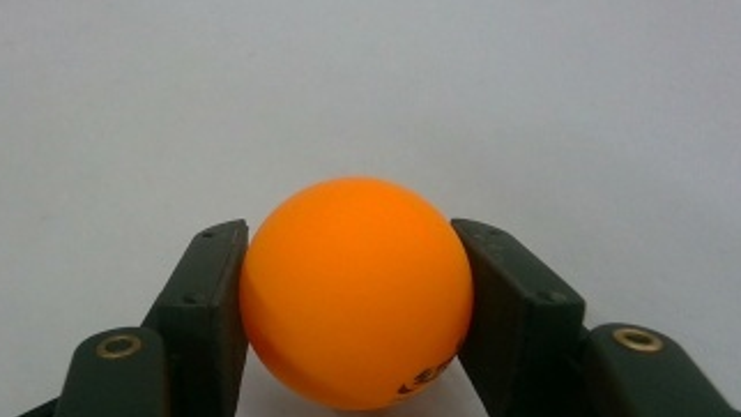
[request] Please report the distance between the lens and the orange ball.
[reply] 79 mm.
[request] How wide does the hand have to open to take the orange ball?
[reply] 40 mm.
